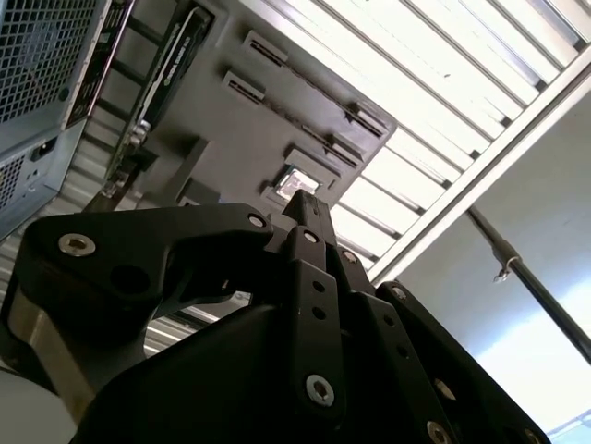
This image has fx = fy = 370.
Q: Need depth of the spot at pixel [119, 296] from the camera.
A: 0.07 m
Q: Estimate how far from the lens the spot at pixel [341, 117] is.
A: 0.34 m
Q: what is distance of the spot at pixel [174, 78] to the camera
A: 0.25 m
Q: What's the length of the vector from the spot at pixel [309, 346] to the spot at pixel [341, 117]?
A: 0.30 m
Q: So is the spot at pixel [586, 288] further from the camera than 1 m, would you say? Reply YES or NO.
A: YES
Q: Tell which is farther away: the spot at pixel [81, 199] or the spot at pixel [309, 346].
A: The spot at pixel [81, 199]
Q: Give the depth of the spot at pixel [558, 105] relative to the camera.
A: 0.34 m
